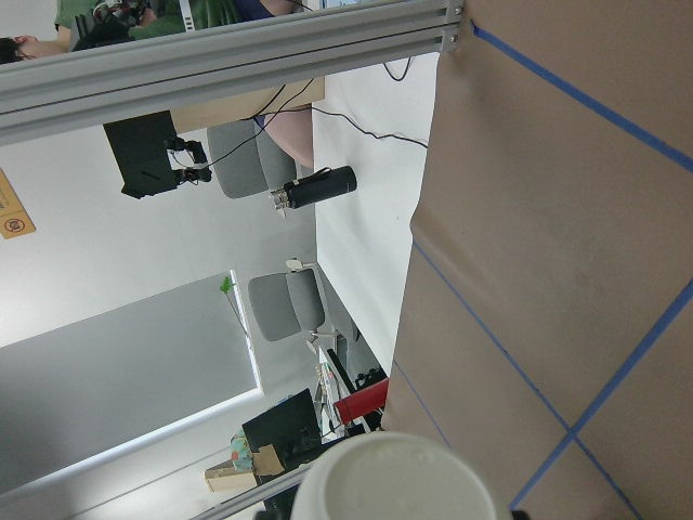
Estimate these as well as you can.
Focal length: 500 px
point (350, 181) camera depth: 132.3 cm
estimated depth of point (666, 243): 45.1 cm
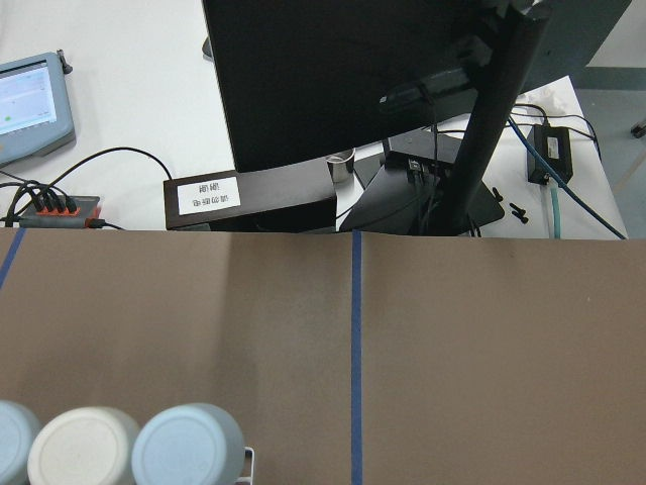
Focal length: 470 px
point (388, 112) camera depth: 54.9 cm
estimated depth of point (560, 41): 58.2 cm
